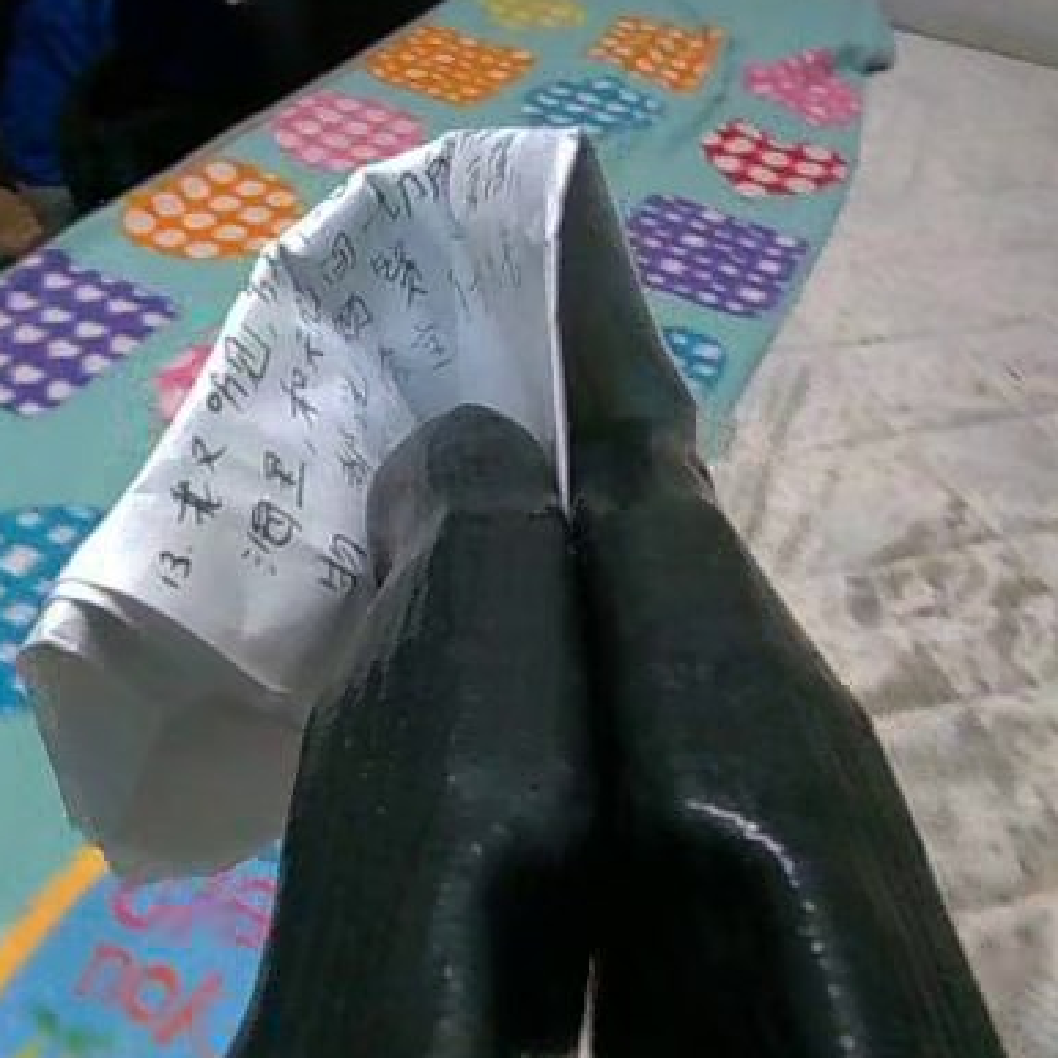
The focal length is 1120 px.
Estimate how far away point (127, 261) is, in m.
0.78
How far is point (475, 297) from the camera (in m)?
0.11
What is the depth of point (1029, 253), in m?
0.89
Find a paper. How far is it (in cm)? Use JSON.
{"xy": [319, 478], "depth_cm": 10.2}
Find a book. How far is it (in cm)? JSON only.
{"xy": [168, 941], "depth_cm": 42.3}
